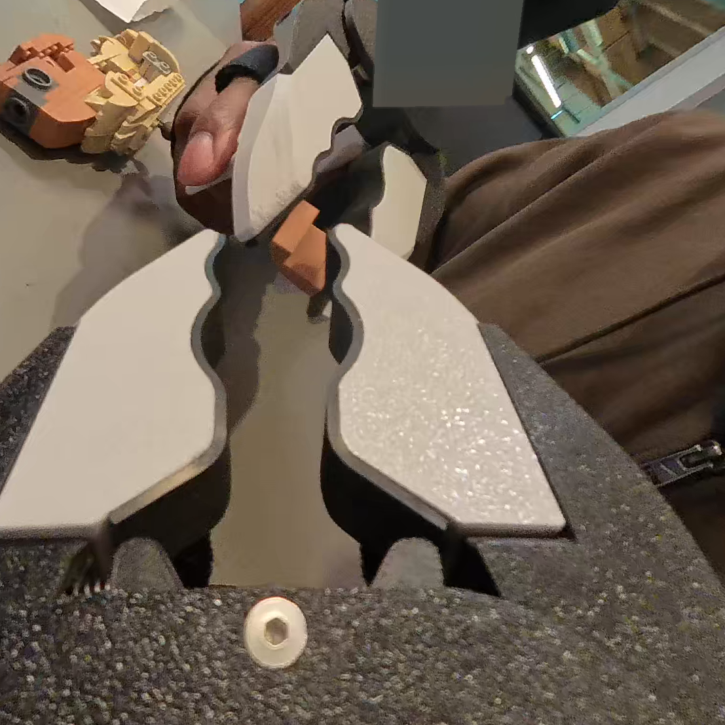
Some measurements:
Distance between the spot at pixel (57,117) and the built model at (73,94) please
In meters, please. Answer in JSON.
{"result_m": 0.022}

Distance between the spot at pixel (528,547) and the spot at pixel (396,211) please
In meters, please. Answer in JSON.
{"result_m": 0.137}

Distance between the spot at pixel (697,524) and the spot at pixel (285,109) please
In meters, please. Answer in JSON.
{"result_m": 0.249}

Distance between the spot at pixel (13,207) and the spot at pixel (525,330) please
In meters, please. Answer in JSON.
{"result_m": 0.274}

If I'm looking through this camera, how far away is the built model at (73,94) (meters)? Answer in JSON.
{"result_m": 0.201}

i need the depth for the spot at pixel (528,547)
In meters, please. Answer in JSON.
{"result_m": 0.069}

